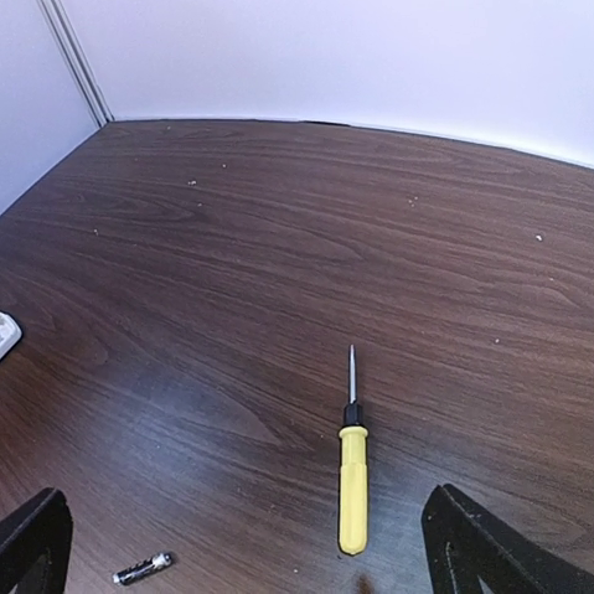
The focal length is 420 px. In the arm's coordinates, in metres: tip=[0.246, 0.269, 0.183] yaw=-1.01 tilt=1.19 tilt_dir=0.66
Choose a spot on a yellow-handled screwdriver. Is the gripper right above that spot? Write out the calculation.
Yellow-handled screwdriver: pixel (352, 537)
Going straight down, the gripper lands at: (324, 574)
Error right in the image ≈ 0.020 m
Error up in the image ≈ 0.018 m
Image right, in the arm's axes = (cos(yaw), sin(yaw)) = (cos(-1.01), sin(-1.01)) = (0.532, -0.847)
Image up, in the arm's axes = (-sin(yaw), cos(yaw)) = (0.847, 0.532)
Move = error right × image right + error up × image up = 0.020 × (0.532, -0.847) + 0.018 × (0.847, 0.532) = (0.026, -0.007) m
Goal = tip + move = (0.246, 0.269) + (0.026, -0.007) = (0.272, 0.262) m
Length of the move = √(0.026² + (-0.007)²) = 0.027 m
Lined up (within 0.02 m)? 0.027 ≥ 0.02, so no
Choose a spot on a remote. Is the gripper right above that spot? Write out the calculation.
Remote: pixel (0, 334)
Going straight down, the gripper lands at: (324, 574)
Error right in the image ≈ -0.318 m
Error up in the image ≈ 0.231 m
Image right, in the arm's axes = (cos(yaw), sin(yaw)) = (cos(-1.01), sin(-1.01)) = (0.532, -0.847)
Image up, in the arm's axes = (-sin(yaw), cos(yaw)) = (0.847, 0.532)
Move = error right × image right + error up × image up = -0.318 × (0.532, -0.847) + 0.231 × (0.847, 0.532) = (0.026, 0.392) m
Goal = tip + move = (0.246, 0.269) + (0.026, 0.392) = (0.272, 0.661) m
Length of the move = √(0.026² + 0.392²) = 0.393 m
Lined up (within 0.02 m)? 0.393 ≥ 0.02, so no
